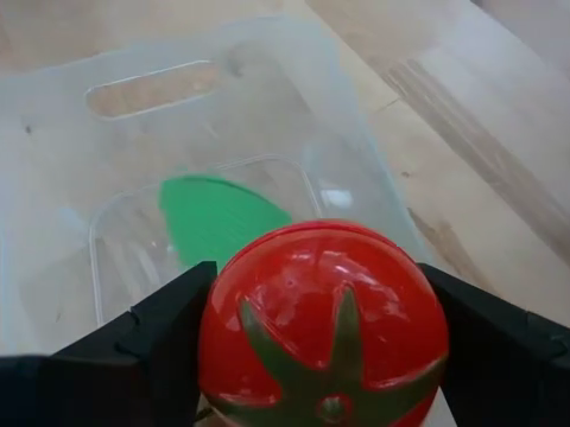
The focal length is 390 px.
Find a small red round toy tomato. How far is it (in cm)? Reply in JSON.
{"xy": [323, 343], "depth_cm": 6.7}
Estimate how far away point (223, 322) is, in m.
0.07
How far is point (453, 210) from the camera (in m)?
0.20
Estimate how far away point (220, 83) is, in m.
0.24
